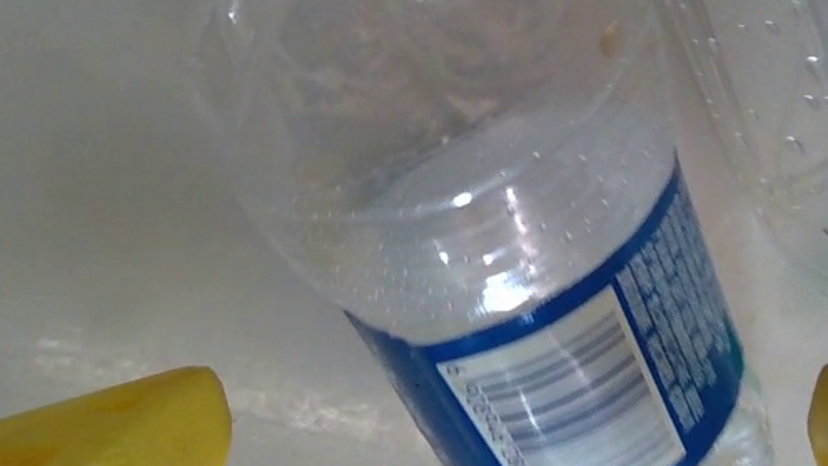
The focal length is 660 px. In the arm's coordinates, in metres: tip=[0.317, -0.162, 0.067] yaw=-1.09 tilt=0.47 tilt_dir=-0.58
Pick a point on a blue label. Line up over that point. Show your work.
Blue label: pixel (570, 411)
Spot straight below the gripper: (517, 400)
Offset right in the image ≈ 0.003 m
Offset up in the image ≈ 0.004 m
Image right, in the arm's axes = (cos(yaw), sin(yaw)) = (cos(-1.09), sin(-1.09)) = (0.462, -0.887)
Image up, in the arm's axes = (-sin(yaw), cos(yaw)) = (0.887, 0.462)
Move = offset right * image right + offset up * image up = 0.003 * (0.462, -0.887) + 0.004 * (0.887, 0.462) = (0.005, -0.001) m
Target = tip + move = (0.317, -0.162) + (0.005, -0.001) = (0.322, -0.163) m
Length of the move = sqrt(0.005^2 + (-0.001)^2) = 0.005 m
Already lined up (within 0.02 m)? 0.005 < 0.02, so yes
